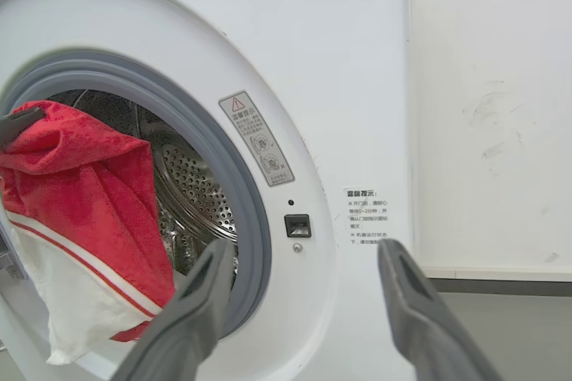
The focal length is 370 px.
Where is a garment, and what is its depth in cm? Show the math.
Pixel: (74, 167)
Edge pixels: (13, 242), (155, 201)
Size in the image = √((155 − 13)² + (242 − 201)²) = 148 px
True size ≈ 12.5 cm
Distance = focal length × true size ÷ size in the image = 370 × 12.5 ÷ 148 = 31.2 cm
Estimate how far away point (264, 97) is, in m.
0.28
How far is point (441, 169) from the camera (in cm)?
82.8
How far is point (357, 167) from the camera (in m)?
0.27
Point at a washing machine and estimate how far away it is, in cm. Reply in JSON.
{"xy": [237, 53], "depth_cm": 26.8}
